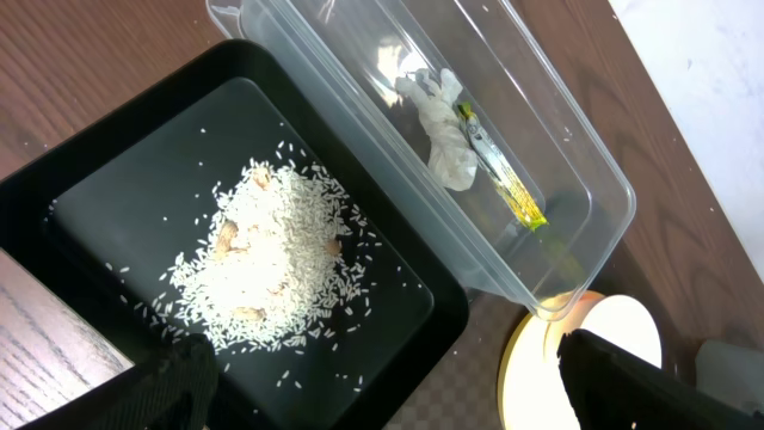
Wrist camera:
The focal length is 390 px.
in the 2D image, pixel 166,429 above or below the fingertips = below
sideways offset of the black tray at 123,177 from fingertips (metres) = 0.17 to the left
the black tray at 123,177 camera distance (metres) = 0.26
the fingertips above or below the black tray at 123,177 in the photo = below
